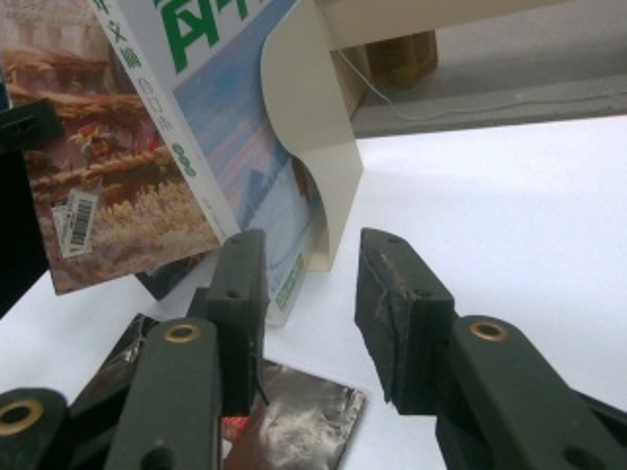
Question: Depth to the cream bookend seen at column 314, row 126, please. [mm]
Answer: 315 mm

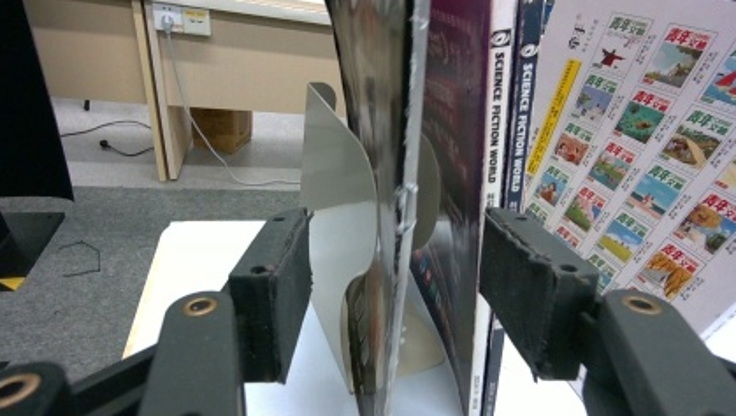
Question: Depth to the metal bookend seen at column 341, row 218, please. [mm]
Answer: 228 mm

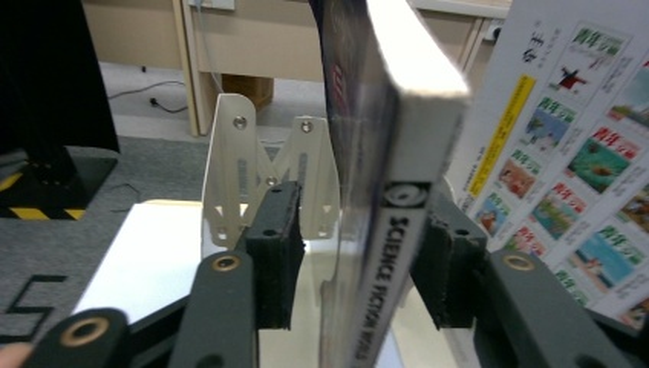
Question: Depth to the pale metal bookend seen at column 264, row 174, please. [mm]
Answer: 274 mm

